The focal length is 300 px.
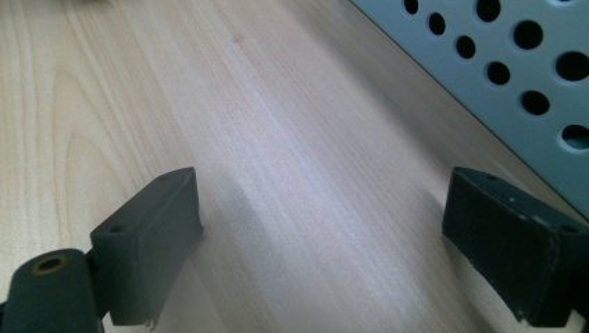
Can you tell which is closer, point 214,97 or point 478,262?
point 478,262

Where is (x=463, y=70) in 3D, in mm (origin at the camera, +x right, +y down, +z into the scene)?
(64, -36, 113)

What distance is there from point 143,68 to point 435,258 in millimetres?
143

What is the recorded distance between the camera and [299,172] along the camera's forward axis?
111mm

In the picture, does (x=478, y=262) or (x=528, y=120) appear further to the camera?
(x=528, y=120)

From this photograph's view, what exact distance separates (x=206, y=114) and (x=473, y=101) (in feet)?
0.348

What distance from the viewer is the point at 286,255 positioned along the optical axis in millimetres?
97

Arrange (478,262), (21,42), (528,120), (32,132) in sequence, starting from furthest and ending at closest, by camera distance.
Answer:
(21,42), (32,132), (528,120), (478,262)

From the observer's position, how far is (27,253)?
0.323ft

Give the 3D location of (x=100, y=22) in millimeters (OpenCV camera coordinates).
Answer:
(-100, -74, 154)

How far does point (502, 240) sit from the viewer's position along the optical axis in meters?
0.067

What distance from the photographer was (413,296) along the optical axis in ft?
0.297

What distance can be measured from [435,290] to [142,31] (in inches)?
6.72

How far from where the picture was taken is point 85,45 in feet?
0.480

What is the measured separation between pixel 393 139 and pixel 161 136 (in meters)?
0.092

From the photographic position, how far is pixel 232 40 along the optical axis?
14.6 cm

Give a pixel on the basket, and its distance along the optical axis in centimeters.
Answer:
(500,63), 10.0 centimeters

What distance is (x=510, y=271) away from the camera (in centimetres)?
6.5
